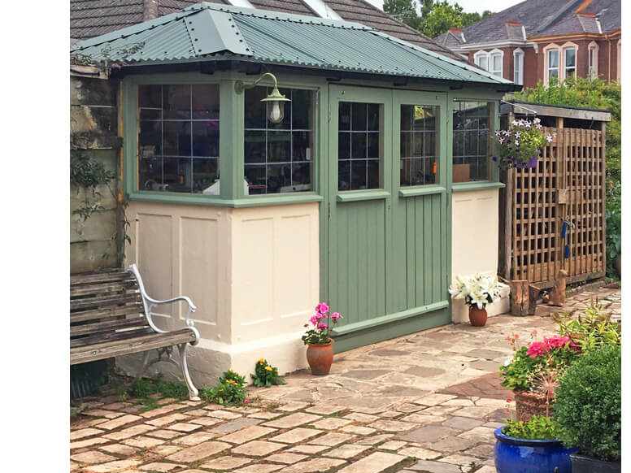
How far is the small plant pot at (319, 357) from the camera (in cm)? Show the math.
Endpoints: (319, 343), (319, 376)
Actual size ≈ 26.4 cm
Apparent size = 376 - 343 = 33 px
Focal length ≈ 990 px
Depth = focal length * actual size / apparent size = 990 * 26.4 / 33 = 792.0 cm
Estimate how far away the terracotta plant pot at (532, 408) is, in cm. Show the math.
Endpoints: (514, 406), (550, 406)
Actual size ≈ 20.0 cm
Apparent size = 550 - 514 = 36 px
Depth = focal length * actual size / apparent size = 990 * 20.0 / 36 = 550.0 cm
